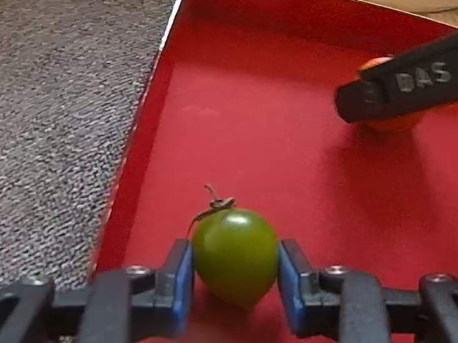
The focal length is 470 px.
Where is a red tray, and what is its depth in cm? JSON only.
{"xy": [276, 152], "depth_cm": 22.0}
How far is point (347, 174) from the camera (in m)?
0.217
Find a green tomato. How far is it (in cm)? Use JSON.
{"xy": [235, 264], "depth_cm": 13.9}
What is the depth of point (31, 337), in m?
0.075
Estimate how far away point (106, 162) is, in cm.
20.9
